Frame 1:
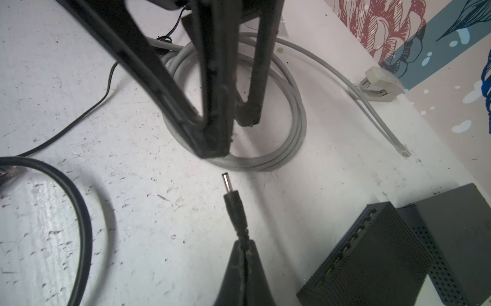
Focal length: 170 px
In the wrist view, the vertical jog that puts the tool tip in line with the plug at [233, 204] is 2.9 centimeters up.
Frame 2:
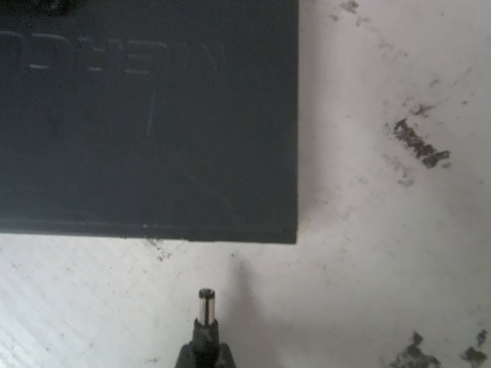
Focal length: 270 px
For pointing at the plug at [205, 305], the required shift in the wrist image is up.
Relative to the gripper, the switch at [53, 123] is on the left.
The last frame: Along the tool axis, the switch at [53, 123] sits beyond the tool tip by 2.3 centimeters.
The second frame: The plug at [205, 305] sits 8.7 centimeters from the camera.
